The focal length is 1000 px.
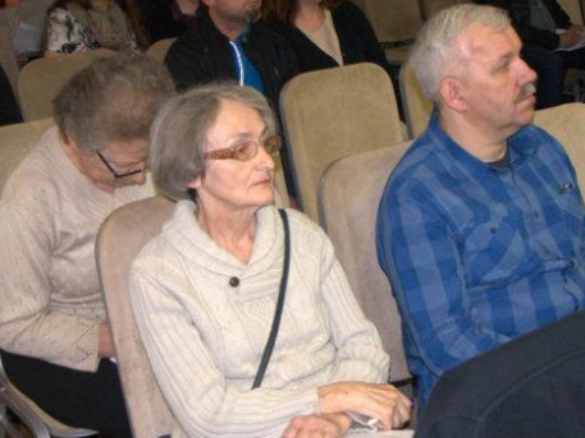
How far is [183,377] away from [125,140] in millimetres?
599

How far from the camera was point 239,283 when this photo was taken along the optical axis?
68.8 inches

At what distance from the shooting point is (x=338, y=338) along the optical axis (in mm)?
1871

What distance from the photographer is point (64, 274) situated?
7.25 ft

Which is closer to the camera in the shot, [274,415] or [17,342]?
[274,415]

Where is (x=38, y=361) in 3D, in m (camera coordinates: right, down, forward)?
(-0.54, 0.31, 2.24)

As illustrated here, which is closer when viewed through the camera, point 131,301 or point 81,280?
point 131,301

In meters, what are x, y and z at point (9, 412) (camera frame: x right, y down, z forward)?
(-0.80, 0.55, 2.96)

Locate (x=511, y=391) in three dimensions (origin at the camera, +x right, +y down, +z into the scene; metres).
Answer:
(0.24, 0.19, 1.08)

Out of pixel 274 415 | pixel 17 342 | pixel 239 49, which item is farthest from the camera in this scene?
pixel 239 49

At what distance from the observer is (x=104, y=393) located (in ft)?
7.10

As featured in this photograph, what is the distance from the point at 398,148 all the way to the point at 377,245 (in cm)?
28

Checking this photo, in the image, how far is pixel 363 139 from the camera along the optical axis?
3113 millimetres

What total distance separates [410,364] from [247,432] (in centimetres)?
53

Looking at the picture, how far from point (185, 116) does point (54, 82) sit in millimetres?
1964

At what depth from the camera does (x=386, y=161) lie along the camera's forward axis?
2.18 m

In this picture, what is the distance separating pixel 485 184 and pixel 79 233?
2.82ft

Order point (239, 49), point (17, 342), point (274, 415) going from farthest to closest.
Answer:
point (239, 49)
point (17, 342)
point (274, 415)

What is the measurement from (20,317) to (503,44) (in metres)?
1.14

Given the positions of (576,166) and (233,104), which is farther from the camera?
(576,166)

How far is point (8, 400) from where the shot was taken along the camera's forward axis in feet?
7.58

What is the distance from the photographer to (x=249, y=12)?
356cm

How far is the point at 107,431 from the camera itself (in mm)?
2159
